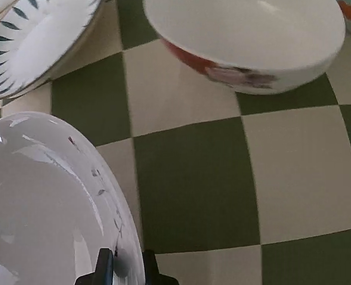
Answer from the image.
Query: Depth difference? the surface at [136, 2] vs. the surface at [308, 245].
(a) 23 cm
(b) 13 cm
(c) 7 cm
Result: (c)
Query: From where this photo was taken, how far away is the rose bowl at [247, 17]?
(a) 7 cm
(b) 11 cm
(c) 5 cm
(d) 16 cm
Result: (d)
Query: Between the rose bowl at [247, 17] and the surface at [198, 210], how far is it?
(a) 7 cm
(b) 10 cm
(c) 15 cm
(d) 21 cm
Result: (c)
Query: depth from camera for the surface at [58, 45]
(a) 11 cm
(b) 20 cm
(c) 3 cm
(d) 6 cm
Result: (b)
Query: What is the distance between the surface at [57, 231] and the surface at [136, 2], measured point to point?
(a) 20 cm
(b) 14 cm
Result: (a)
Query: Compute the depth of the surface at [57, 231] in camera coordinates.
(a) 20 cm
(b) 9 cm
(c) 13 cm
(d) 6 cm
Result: (c)
